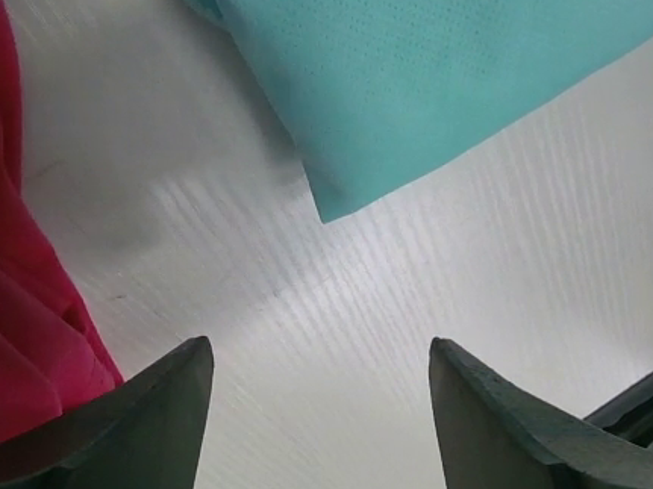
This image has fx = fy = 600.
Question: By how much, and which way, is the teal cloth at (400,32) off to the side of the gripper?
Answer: right by 17mm

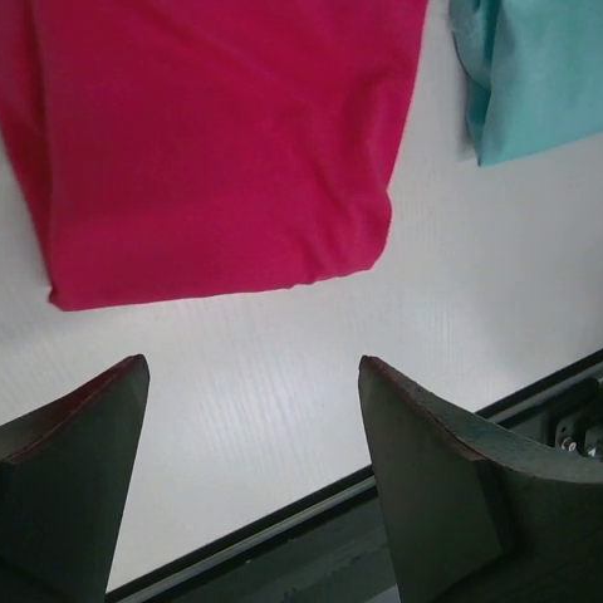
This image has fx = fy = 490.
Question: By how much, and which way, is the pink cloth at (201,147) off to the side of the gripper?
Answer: left by 21mm

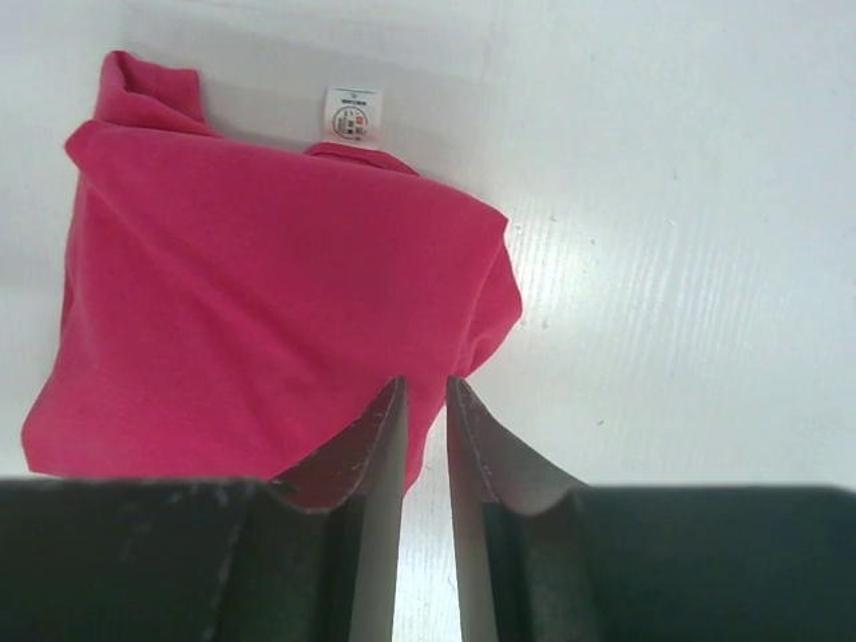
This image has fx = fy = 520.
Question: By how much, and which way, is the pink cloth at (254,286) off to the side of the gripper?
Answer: left by 68mm

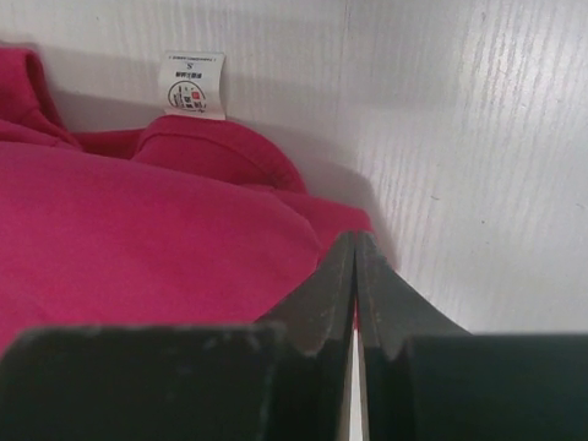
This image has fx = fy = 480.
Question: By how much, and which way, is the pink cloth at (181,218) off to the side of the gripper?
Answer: left by 58mm

